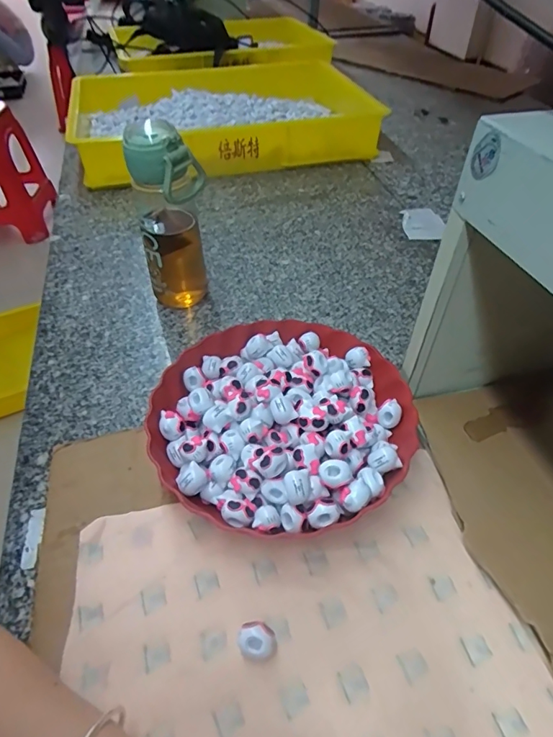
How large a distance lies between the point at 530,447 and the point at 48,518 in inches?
17.46

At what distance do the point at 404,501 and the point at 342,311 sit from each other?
0.276 m

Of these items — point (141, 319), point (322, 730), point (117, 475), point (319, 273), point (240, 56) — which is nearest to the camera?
point (322, 730)

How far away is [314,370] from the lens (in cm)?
44.9

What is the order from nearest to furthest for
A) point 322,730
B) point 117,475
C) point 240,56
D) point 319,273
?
point 322,730, point 117,475, point 319,273, point 240,56

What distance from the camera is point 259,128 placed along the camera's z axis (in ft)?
2.646

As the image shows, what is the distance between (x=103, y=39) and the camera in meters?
1.376

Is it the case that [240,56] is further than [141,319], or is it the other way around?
[240,56]

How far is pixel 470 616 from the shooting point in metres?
0.343

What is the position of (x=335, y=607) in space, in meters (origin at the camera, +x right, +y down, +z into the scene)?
(0.045, 0.181, 0.348)

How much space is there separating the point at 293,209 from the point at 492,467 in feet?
1.781

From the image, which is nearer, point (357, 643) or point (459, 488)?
point (357, 643)

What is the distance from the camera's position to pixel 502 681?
0.315m

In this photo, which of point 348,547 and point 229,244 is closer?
point 348,547

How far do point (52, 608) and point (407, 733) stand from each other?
266mm

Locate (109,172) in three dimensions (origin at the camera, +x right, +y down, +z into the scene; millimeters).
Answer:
(-295, -346, 809)

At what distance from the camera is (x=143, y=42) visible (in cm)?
115.0

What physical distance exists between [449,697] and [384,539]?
111mm

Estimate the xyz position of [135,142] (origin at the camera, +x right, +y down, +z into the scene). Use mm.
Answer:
(-139, -224, 454)

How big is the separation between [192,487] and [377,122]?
0.778 meters

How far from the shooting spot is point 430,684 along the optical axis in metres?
0.313

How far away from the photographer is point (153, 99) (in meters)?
1.052

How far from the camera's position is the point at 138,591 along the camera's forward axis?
354 mm
